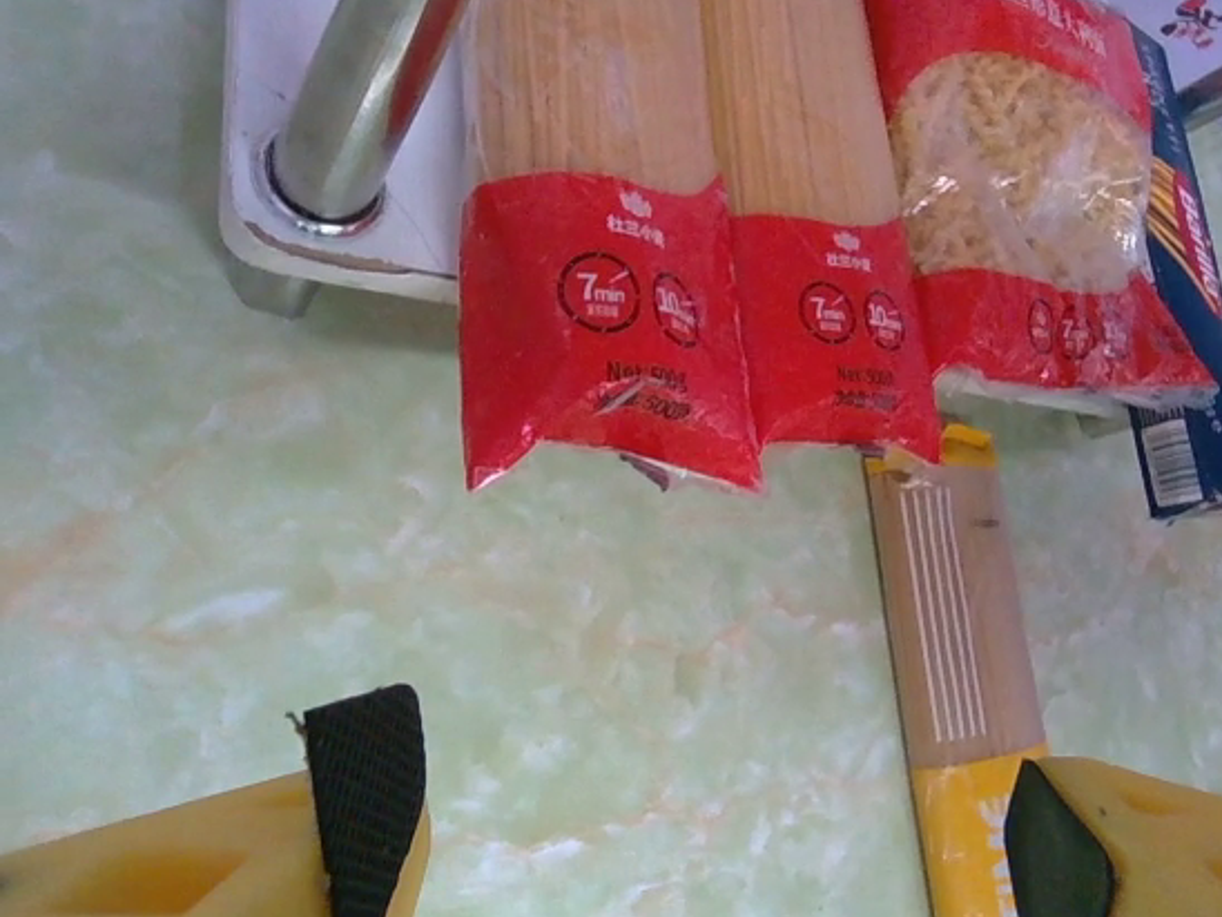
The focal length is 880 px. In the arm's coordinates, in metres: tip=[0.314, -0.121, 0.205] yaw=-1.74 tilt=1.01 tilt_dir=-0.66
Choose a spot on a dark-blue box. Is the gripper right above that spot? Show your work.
Dark-blue box: pixel (1200, 458)
Spot straight below the gripper: (309, 758)
Error right in the picture ≈ 0.345 m
Error up in the picture ≈ 0.139 m
Picture right, in the arm's axes = (cos(yaw), sin(yaw)) = (cos(-1.74), sin(-1.74)) = (-0.168, -0.986)
Picture up, in the arm's axes = (-sin(yaw), cos(yaw)) = (0.986, -0.168)
Move = error right × picture right + error up × picture up = 0.345 × (-0.168, -0.986) + 0.139 × (0.986, -0.168) = (0.079, -0.364) m
Target = tip + move = (0.314, -0.121) + (0.079, -0.364) = (0.393, -0.485) m
Length of the move = √(0.079² + (-0.364)²) = 0.372 m
Lined up (within 0.02 m)? 0.372 ≥ 0.02, so no
